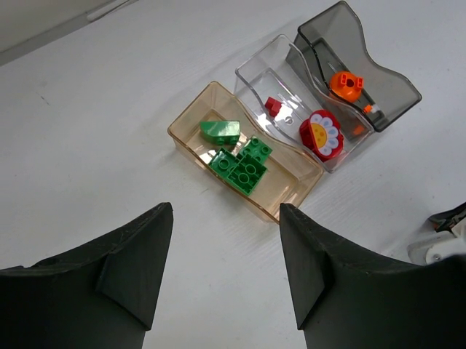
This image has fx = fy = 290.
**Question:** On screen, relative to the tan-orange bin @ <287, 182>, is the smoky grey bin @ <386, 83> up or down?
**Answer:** Up.

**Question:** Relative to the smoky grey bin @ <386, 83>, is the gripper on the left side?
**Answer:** Yes.

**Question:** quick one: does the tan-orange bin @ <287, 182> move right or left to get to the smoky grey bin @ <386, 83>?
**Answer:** Right.

